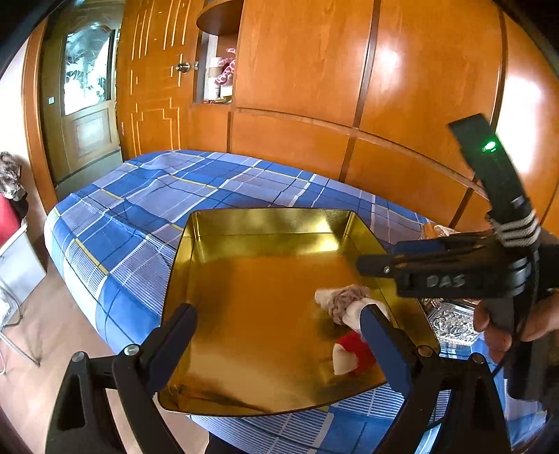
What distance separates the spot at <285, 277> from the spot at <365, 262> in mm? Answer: I get 147 mm.
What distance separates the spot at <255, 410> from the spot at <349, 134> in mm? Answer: I get 606 mm.
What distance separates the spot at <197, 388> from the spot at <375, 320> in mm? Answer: I get 183 mm.
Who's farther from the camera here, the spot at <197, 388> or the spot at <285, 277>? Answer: The spot at <285, 277>.
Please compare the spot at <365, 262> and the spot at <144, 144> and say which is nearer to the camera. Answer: It looks like the spot at <365, 262> is nearer.
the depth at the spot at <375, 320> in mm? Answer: 93 mm, roughly.
